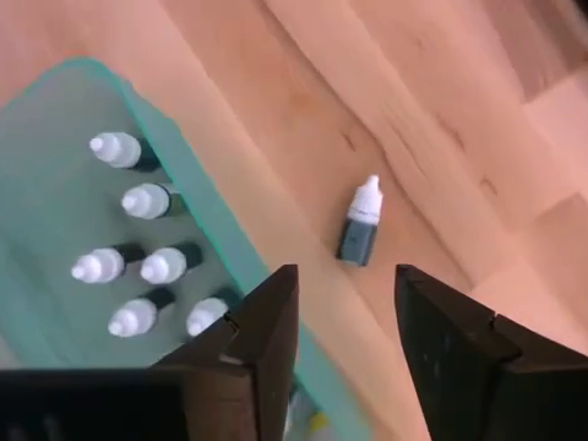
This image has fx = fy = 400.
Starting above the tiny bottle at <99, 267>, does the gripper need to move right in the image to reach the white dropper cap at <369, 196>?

yes

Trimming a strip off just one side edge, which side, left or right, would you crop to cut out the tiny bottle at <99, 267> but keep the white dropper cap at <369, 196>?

left

